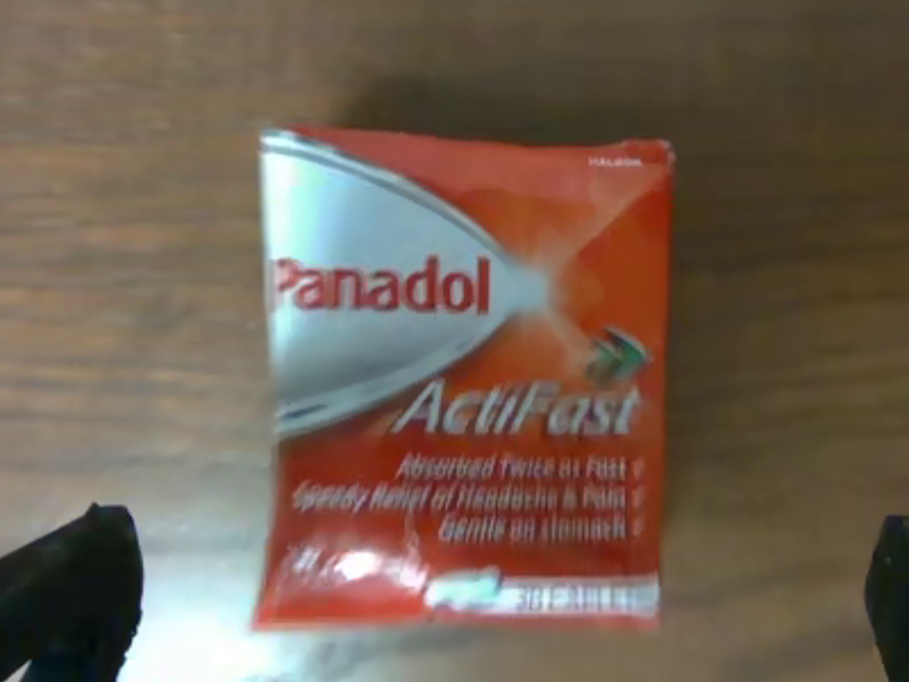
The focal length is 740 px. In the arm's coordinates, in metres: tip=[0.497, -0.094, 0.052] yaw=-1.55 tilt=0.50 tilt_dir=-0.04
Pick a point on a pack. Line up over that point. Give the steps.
Pack: at (471, 255)
Going straight down, the gripper lands at: (496, 529)
Offset right in the picture ≈ -0.005 m
Offset up in the picture ≈ 0.044 m
Picture right, in the arm's axes = (cos(yaw), sin(yaw)) = (cos(-1.55), sin(-1.55)) = (0.021, -1.000)
Picture up, in the arm's axes = (-sin(yaw), cos(yaw)) = (1.000, 0.021)
Move = offset right * picture right + offset up * picture up = -0.005 * (0.021, -1.000) + 0.044 * (1.000, 0.021) = (0.044, 0.006) m
Target = tip + move = (0.497, -0.094) + (0.044, 0.006) = (0.541, -0.088) m
Length of the move = sqrt(0.044^2 + 0.006^2) = 0.044 m
Already lined up (within 0.02 m)? 0.044 >= 0.02, so no
